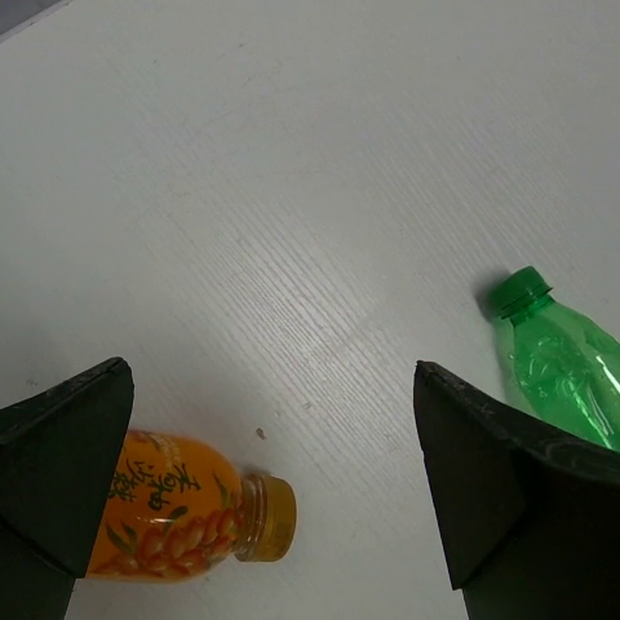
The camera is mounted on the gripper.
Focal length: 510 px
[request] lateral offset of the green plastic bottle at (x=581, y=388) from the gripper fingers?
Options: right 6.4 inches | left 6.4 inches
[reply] right 6.4 inches
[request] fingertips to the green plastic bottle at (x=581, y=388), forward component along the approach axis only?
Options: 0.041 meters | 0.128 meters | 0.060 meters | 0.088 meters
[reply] 0.060 meters
